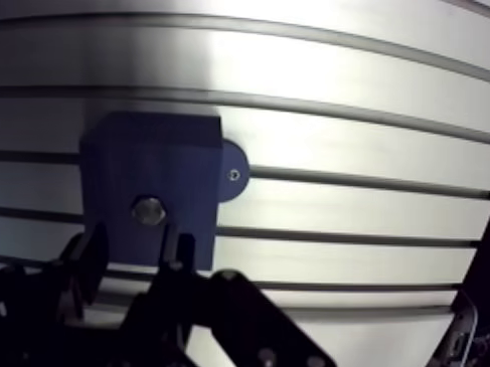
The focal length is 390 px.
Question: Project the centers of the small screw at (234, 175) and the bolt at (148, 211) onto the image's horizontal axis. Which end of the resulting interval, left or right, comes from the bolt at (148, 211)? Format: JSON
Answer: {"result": "left"}

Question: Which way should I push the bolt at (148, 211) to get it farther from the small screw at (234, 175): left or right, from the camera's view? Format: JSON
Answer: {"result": "left"}

